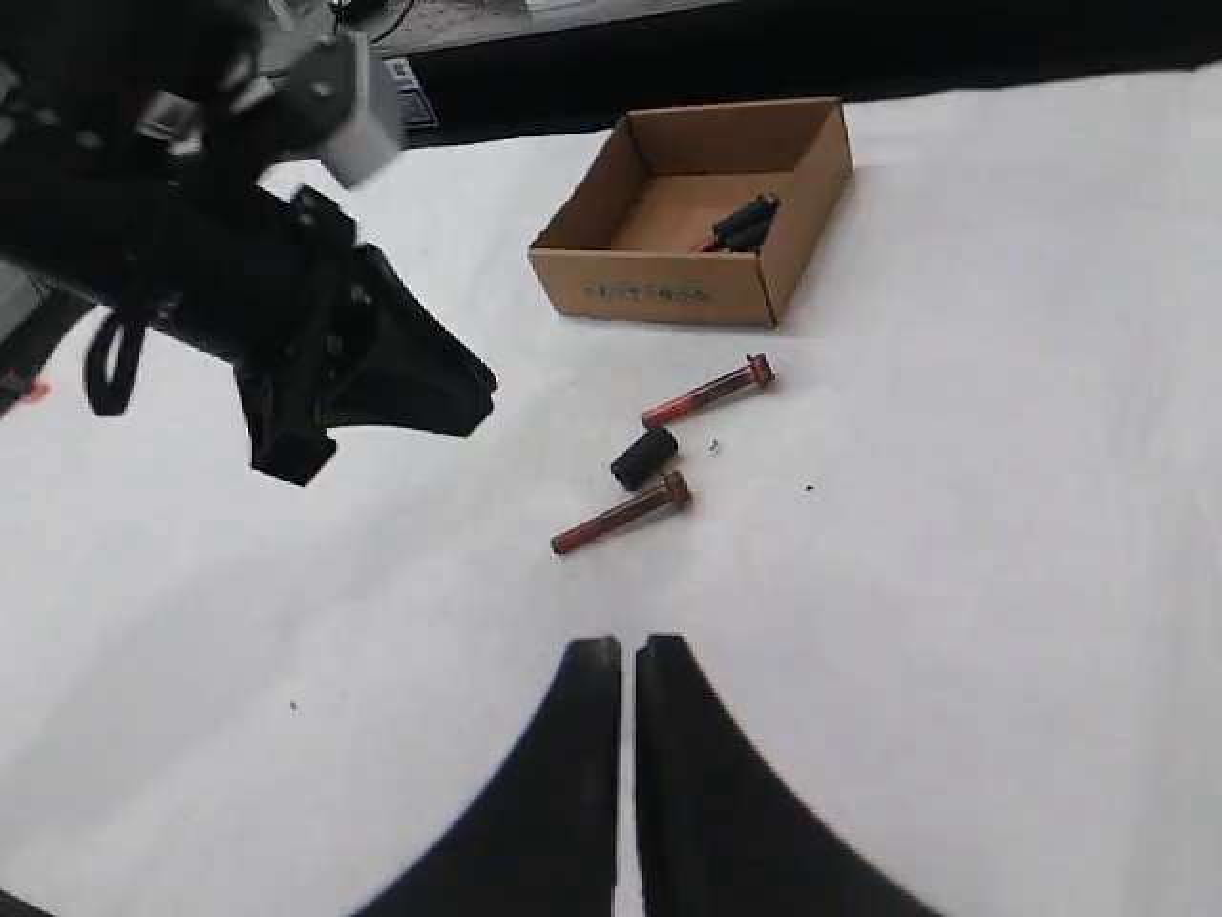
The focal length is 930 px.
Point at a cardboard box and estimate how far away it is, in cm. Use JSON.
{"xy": [659, 291], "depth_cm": 53.8}
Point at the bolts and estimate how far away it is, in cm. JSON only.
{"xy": [621, 518], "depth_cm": 45.9}
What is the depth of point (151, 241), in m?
0.29
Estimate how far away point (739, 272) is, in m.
0.50
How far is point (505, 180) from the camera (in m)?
0.72
